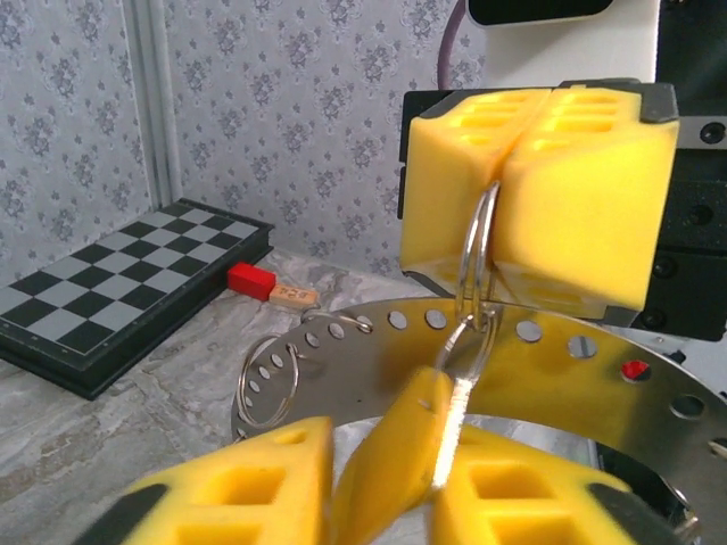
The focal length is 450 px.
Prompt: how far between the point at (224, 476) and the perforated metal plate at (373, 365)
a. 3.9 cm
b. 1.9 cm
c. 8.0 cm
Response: c. 8.0 cm

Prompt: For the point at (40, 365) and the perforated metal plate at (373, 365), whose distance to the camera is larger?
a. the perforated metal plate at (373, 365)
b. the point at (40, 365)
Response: b. the point at (40, 365)

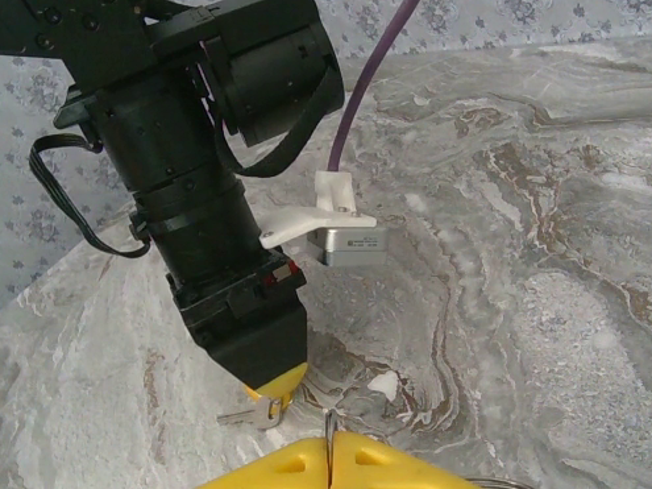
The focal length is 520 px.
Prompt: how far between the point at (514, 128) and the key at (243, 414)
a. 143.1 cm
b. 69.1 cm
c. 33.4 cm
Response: c. 33.4 cm

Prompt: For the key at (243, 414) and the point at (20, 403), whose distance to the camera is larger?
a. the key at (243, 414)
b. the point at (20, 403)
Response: b. the point at (20, 403)

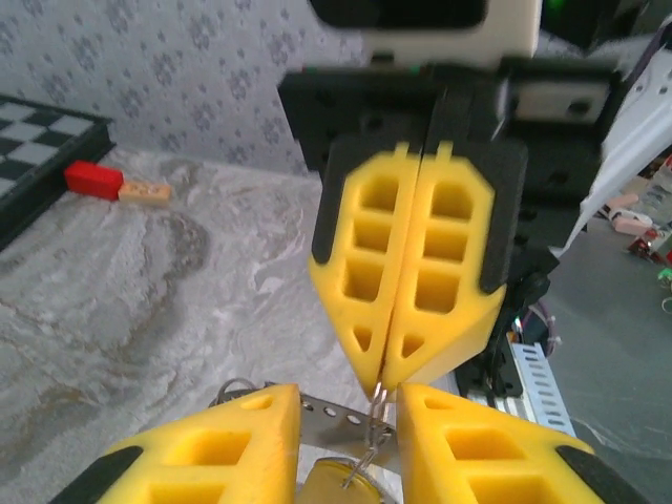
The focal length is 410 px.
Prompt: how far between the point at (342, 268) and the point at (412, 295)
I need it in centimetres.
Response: 1.9 cm.

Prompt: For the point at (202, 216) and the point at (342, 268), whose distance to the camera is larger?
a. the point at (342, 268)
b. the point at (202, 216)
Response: b. the point at (202, 216)

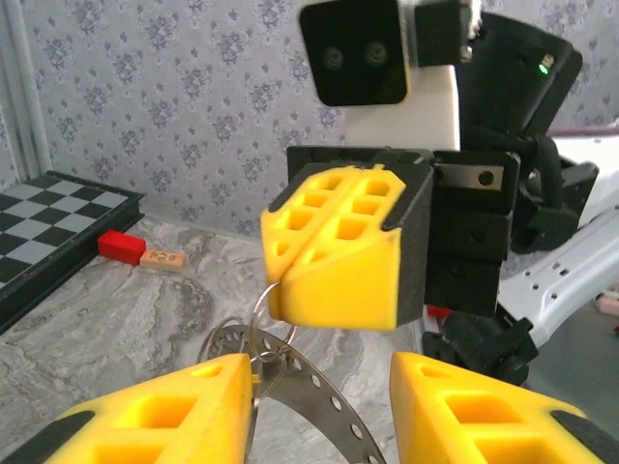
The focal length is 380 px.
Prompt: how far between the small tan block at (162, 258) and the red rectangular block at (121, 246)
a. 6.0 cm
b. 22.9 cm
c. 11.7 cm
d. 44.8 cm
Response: a. 6.0 cm

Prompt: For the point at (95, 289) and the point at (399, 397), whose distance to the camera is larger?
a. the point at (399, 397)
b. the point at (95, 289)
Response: b. the point at (95, 289)

